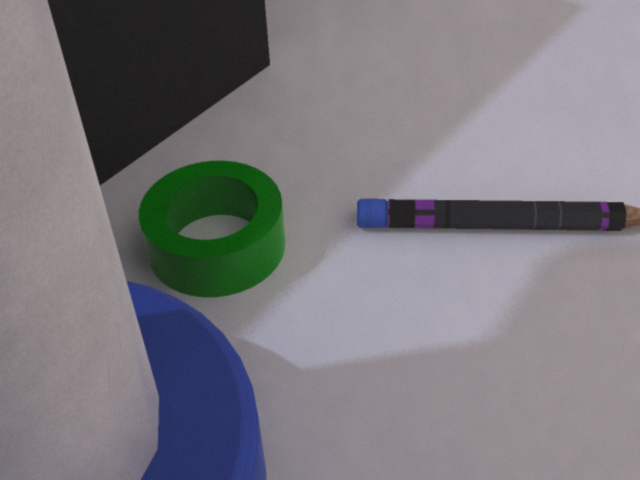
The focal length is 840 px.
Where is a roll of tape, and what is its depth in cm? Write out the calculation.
Pixel: (222, 256)
Endpoints: (143, 238), (283, 219)
Size in the image = sqrt((283 - 143)^2 + (238 - 219)^2) = 141 px
Real size: about 4.6 cm
Distance = focal length * real size / size in the image = 840 * 4.6 / 141 = 27.4 cm
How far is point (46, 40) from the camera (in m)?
0.13
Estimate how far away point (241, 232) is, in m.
0.27
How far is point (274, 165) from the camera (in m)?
0.33
